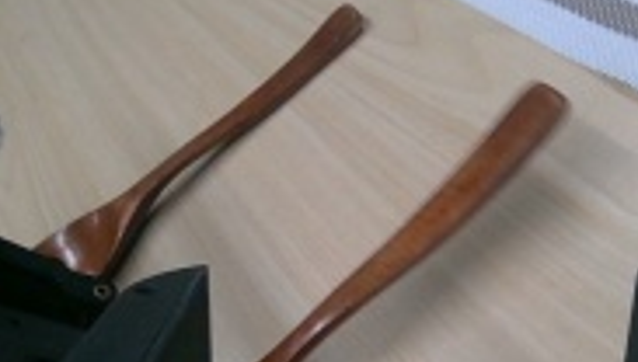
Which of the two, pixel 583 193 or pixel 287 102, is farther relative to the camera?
pixel 287 102

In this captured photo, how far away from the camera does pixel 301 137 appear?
0.280 meters

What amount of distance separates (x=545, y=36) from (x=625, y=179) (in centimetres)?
6.4

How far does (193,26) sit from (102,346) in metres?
0.301

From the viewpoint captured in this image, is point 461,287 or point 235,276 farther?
point 235,276

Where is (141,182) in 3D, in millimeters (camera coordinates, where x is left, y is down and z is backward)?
(67, 1, -294)

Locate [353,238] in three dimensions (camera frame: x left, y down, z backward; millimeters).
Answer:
(-11, 19, -239)

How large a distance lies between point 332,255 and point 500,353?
0.222 ft

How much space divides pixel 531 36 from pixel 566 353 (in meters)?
0.113

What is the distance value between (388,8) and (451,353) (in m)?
0.149

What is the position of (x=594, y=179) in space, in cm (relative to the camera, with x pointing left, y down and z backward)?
(-7.6, 0.0, -20.7)

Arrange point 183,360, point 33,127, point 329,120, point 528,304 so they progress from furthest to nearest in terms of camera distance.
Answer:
1. point 33,127
2. point 329,120
3. point 528,304
4. point 183,360

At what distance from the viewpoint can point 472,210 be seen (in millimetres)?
216

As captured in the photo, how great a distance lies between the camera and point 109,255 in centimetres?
28.3

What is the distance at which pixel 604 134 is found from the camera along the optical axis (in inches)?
8.44

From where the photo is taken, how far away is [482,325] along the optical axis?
198 mm

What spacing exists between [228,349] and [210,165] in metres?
0.085

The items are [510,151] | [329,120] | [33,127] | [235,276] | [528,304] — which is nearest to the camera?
[528,304]

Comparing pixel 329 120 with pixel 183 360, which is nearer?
pixel 183 360

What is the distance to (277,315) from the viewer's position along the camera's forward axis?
0.237 meters

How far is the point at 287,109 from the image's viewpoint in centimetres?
29.4

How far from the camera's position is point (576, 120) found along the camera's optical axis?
0.222 metres

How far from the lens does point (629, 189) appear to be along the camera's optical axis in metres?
0.200
